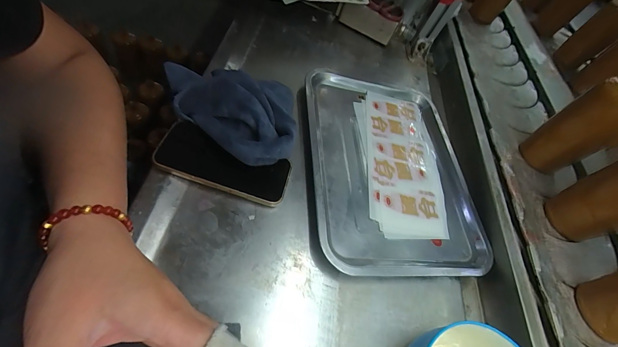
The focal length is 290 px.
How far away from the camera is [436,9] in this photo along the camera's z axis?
0.64m

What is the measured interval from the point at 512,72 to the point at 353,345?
0.79m

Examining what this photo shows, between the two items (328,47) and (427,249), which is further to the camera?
(328,47)

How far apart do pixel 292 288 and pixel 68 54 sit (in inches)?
12.81

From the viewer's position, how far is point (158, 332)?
6.35 inches

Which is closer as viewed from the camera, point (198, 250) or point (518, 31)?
point (198, 250)

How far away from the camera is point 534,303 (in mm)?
360

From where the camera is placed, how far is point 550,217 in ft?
1.54

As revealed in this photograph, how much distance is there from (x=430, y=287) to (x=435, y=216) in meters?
0.11

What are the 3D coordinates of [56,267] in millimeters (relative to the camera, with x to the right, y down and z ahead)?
(-139, 52, 158)

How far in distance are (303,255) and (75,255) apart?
222 mm

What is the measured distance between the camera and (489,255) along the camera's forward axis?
1.307ft

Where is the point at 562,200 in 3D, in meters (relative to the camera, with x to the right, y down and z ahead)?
(0.405, 0.044, 0.457)

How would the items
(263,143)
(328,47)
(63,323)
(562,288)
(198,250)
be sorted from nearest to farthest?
(63,323) < (198,250) < (263,143) < (562,288) < (328,47)

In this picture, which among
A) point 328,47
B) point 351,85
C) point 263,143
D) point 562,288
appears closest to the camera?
point 263,143

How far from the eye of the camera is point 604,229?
0.42m

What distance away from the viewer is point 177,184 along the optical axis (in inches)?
13.39

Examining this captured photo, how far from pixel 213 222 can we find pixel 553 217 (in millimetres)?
527

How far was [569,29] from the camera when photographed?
95.2cm

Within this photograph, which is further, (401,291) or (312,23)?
(312,23)

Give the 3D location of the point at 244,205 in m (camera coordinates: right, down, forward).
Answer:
(-0.078, 0.039, 0.349)

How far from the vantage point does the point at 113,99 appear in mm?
290

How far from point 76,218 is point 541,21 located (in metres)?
1.50
